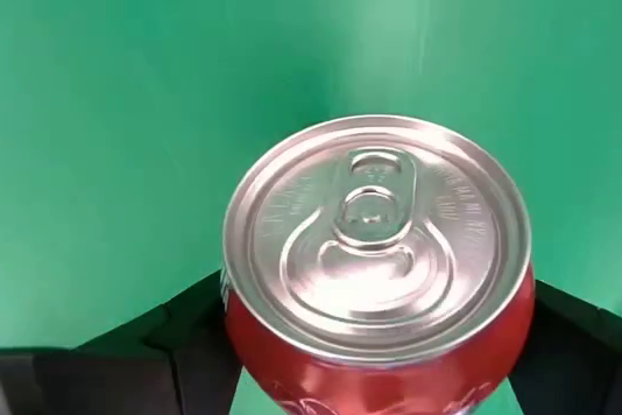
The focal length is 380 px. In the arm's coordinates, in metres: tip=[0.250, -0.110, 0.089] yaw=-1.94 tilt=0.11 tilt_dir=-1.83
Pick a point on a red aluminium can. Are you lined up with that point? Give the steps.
Red aluminium can: pixel (379, 290)
Where the gripper would land: (369, 276)
Gap right in the image ≈ -0.005 m, ignoring height (the point only appears right of the landing spot because of the viewpoint)
Gap up in the image ≈ 0.016 m, ignoring height (the point only appears below the landing spot because of the viewpoint)
Image right, in the arm's axes = (cos(yaw), sin(yaw)) = (cos(-1.94), sin(-1.94)) = (-0.361, -0.933)
Image up, in the arm's axes = (-sin(yaw), cos(yaw)) = (0.933, -0.361)
Move = gap right · image right + gap up · image up = -0.005 · (-0.361, -0.933) + 0.016 · (0.933, -0.361) = (0.017, -0.001) m
New position = tip + move = (0.250, -0.110) + (0.017, -0.001) = (0.267, -0.111) m
Length of the move = √(0.017² + (-0.001)²) = 0.017 m
Lined up (within 0.02 m)? 0.017 < 0.02, so yes
